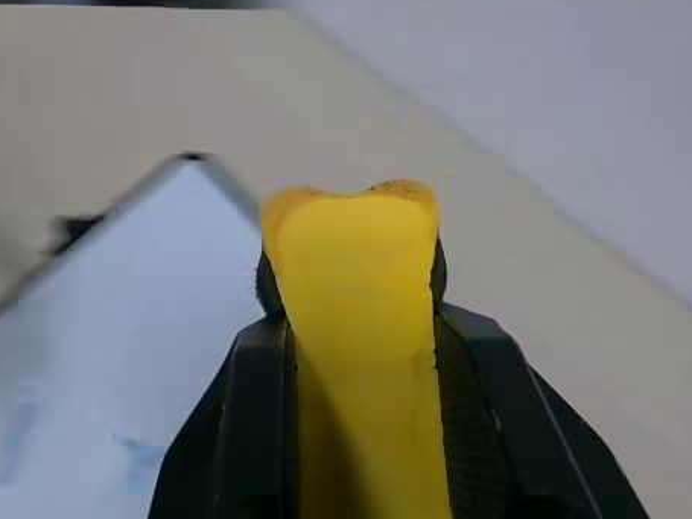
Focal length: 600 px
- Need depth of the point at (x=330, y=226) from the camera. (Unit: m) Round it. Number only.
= 0.09
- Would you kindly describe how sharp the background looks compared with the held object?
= The background is noticeably blurry, while the held object is in clearer focus.
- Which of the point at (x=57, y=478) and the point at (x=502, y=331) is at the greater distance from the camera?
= point at (x=57, y=478)
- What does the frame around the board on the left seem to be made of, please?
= Metal, by the look of it
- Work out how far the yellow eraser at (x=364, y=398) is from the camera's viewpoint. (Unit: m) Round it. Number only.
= 0.09
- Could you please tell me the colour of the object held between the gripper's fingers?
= Yellow
